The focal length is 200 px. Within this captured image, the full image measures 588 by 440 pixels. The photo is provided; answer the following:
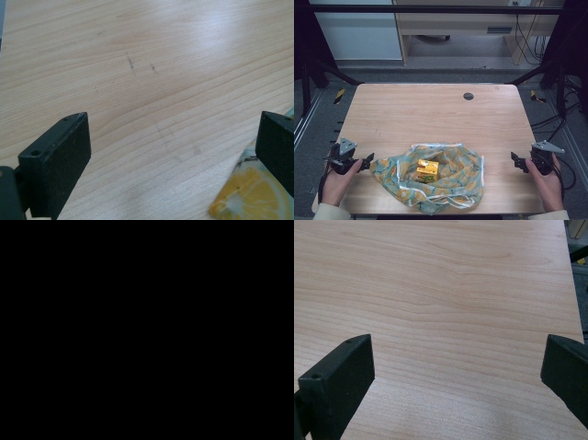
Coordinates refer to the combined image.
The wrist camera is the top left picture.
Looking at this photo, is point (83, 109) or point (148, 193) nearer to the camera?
point (148, 193)

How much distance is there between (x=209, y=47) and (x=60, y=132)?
0.622 ft

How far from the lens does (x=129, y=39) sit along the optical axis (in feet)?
0.797

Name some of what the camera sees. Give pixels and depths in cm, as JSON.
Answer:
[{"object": "lemon fabric", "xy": [251, 196], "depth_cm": 11.4}]

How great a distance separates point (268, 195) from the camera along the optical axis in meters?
0.113

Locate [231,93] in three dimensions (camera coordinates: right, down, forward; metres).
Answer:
(0.077, -0.015, 0.180)

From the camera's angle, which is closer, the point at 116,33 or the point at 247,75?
the point at 247,75

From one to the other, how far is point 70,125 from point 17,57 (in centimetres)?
22.0

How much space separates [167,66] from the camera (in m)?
0.209

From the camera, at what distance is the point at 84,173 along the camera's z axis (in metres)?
0.154

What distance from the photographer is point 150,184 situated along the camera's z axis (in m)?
0.144

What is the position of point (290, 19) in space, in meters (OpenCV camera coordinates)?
(0.169, -0.107, 0.229)

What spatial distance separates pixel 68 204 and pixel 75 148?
0.082 metres

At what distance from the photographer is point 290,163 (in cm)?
7.5

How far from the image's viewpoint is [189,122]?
16.8 centimetres

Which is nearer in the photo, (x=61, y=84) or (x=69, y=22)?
(x=61, y=84)

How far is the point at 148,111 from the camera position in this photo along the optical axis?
18.0cm

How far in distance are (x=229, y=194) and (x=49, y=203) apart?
10.0 centimetres
